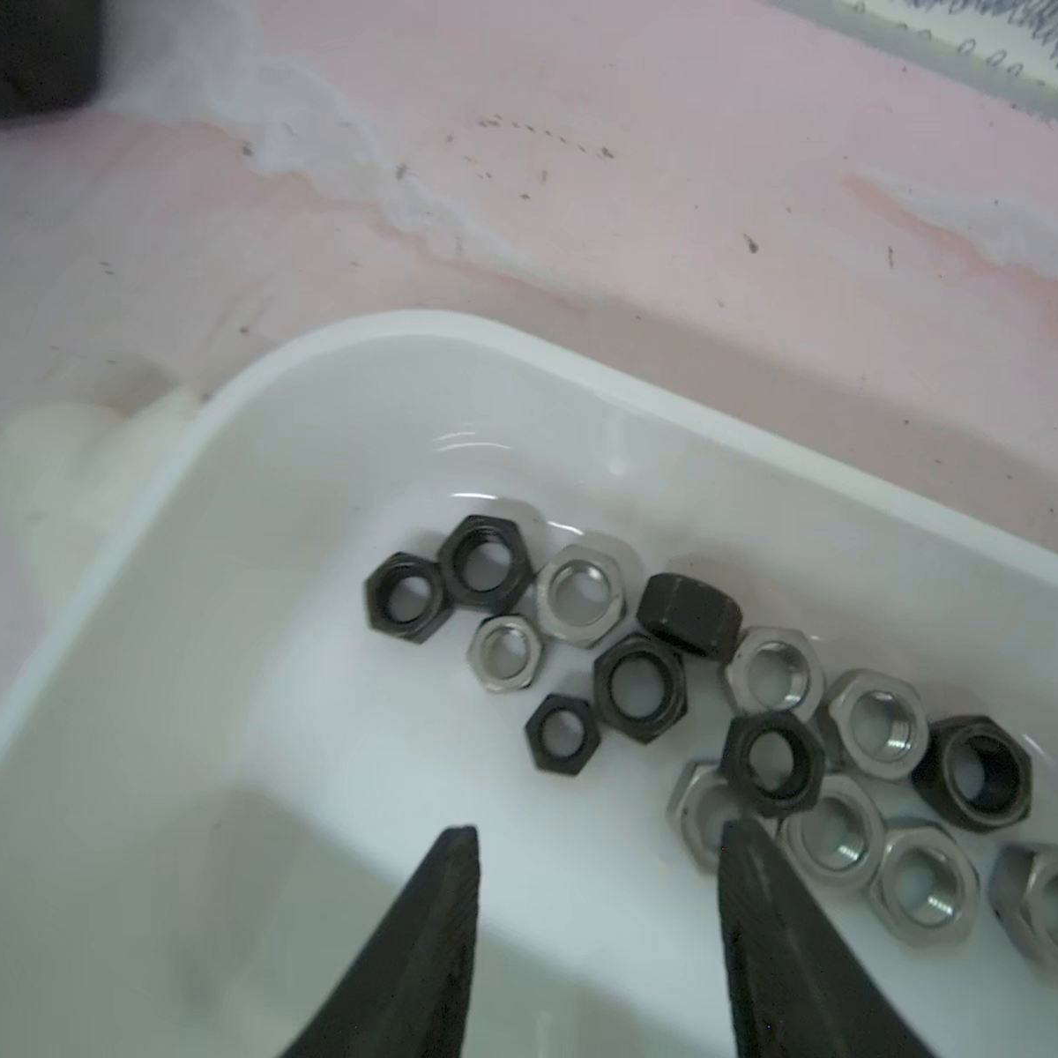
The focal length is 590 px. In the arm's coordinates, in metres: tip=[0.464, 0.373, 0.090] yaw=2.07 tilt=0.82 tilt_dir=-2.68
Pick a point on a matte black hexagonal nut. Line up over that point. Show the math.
Matte black hexagonal nut: pixel (405, 567)
Spot straight below the gripper: (586, 819)
Gap right in the image ≈ -0.050 m
Gap up in the image ≈ 0.059 m
Image right, in the arm's axes = (cos(yaw), sin(yaw)) = (cos(2.07), sin(2.07)) = (-0.479, 0.878)
Image up, in the arm's axes = (-sin(yaw), cos(yaw)) = (-0.878, -0.479)
Move = gap right × image right + gap up × image up = -0.050 × (-0.479, 0.878) + 0.059 × (-0.878, -0.479) = (-0.028, -0.072) m
Goal = tip + move = (0.464, 0.373) + (-0.028, -0.072) = (0.436, 0.301) m
Length of the move = √((-0.028)² + (-0.072)²) = 0.077 m
Lined up before the move (within 0.02 m)? 0.077 ≥ 0.02, so no
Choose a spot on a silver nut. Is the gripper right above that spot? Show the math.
Silver nut: pixel (1057, 905)
Spot straight below the gripper: (586, 819)
Gap right in the image ≈ 0.119 m
Gap up in the image ≈ -0.017 m
Image right, in the arm's axes = (cos(yaw), sin(yaw)) = (cos(2.07), sin(2.07)) = (-0.479, 0.878)
Image up, in the arm's axes = (-sin(yaw), cos(yaw)) = (-0.878, -0.479)
Move = gap right × image right + gap up × image up = 0.119 × (-0.479, 0.878) + (-0.017) × (-0.878, -0.479) = (-0.042, 0.113) m
Goal = tip + move = (0.464, 0.373) + (-0.042, 0.113) = (0.422, 0.486) m
Length of the move = √((-0.042)² + 0.113²) = 0.121 m
Lined up (within 0.02 m)? 0.121 ≥ 0.02, so no
